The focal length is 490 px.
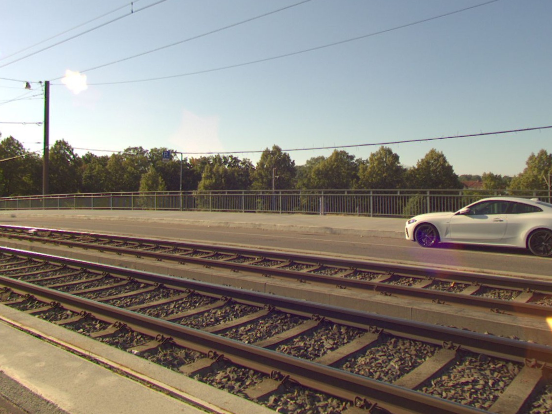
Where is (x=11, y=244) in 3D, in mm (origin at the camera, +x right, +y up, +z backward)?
(-6211, -862, -11211)

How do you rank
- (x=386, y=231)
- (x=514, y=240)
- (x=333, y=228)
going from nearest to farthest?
(x=514, y=240), (x=386, y=231), (x=333, y=228)

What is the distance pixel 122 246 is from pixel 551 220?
10.4m

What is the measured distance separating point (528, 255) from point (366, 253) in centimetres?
384

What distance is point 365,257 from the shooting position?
449 inches

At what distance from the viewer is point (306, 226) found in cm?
1872

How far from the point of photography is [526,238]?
40.4ft

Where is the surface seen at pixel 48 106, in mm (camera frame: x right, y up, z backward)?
(-20504, 8761, -42363)

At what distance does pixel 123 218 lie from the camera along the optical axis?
26047 millimetres

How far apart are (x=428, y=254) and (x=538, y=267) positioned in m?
2.32

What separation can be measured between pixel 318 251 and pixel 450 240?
12.7 ft

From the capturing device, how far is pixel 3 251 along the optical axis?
10244mm

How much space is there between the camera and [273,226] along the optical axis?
19685 millimetres

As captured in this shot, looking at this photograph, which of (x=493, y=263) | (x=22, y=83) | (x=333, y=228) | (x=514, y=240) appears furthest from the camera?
(x=22, y=83)

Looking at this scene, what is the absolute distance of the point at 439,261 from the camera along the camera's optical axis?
1049cm

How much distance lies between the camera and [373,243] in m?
14.3

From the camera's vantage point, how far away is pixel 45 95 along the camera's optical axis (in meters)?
42.1

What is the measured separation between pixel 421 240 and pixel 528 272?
14.9 feet

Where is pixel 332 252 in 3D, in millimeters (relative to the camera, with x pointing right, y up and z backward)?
(1369, -1064, -12046)

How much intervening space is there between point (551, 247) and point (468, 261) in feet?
9.35

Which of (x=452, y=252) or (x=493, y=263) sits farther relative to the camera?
(x=452, y=252)

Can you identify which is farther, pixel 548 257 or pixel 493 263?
pixel 548 257
